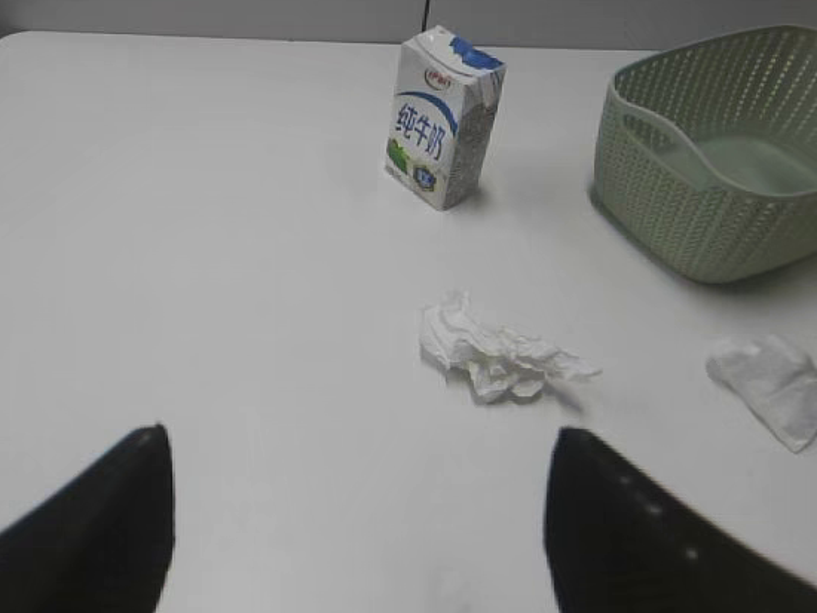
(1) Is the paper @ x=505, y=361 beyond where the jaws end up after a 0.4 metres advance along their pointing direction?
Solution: Nope.
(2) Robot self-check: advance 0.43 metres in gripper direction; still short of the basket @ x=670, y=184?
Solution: Nope.
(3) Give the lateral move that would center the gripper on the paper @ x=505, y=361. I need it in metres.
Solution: Right: 0.083 metres.
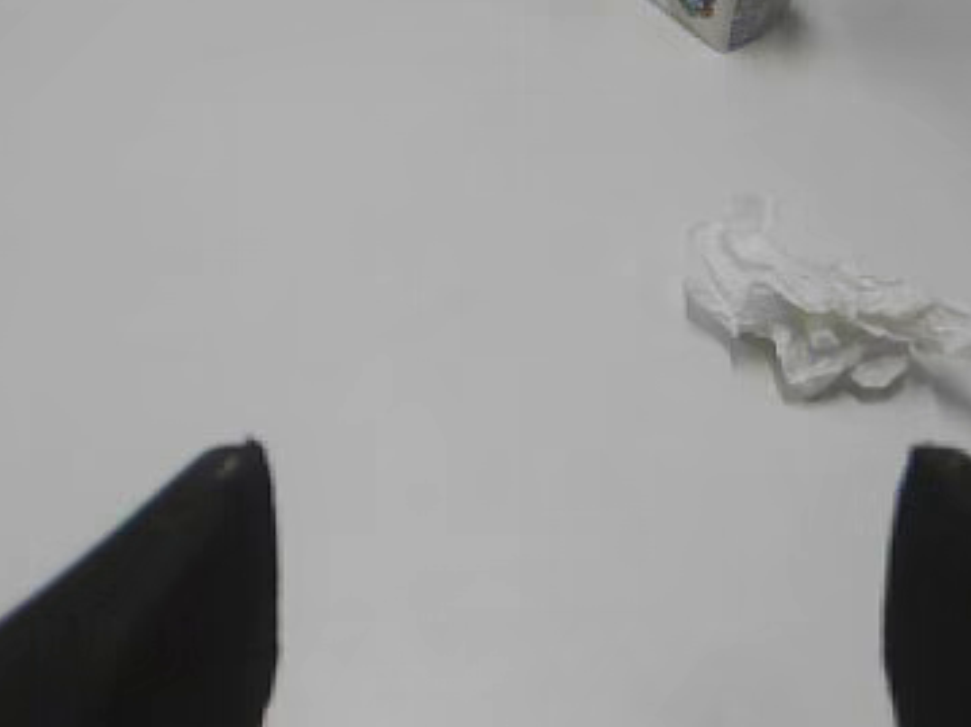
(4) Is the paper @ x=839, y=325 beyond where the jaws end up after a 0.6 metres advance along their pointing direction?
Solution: Nope.
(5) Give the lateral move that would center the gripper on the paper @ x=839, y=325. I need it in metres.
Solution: Right: 0.082 metres.
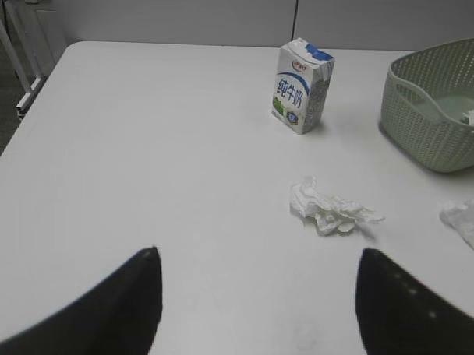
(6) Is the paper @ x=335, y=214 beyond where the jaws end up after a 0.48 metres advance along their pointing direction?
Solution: Nope.
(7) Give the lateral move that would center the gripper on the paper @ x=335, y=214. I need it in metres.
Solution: Right: 0.084 metres.
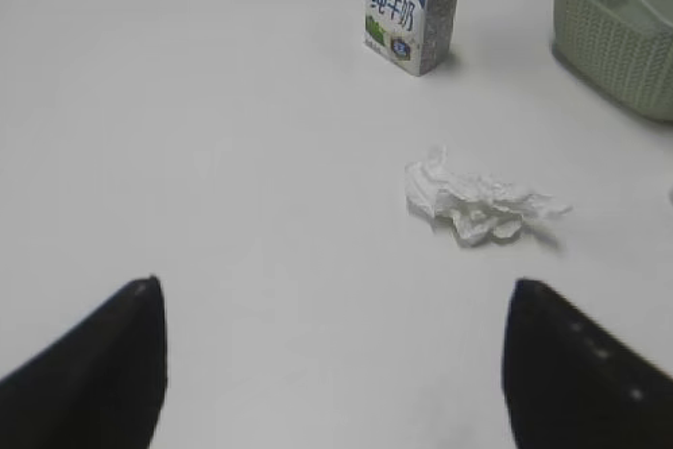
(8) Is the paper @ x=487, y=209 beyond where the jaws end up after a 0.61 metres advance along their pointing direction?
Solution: Nope.
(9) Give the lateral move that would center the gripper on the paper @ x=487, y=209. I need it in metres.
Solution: Right: 0.096 metres.
